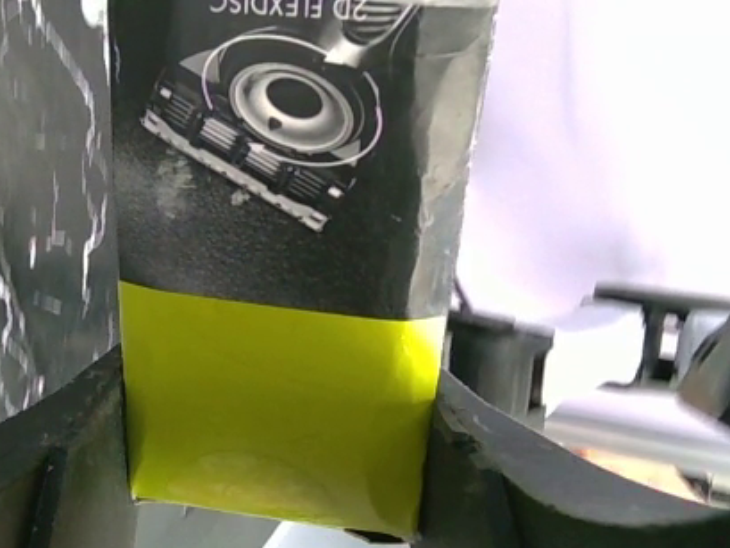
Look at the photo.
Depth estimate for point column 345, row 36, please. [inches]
It's about 3.5 in away.
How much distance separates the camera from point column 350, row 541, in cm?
About 59.2 cm from the camera.
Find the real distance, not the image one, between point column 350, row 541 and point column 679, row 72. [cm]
Somewhere around 49.8 cm.
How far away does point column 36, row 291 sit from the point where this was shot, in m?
The depth is 0.263 m.
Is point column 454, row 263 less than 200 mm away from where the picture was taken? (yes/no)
Yes
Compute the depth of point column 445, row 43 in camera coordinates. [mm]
About 90 mm.
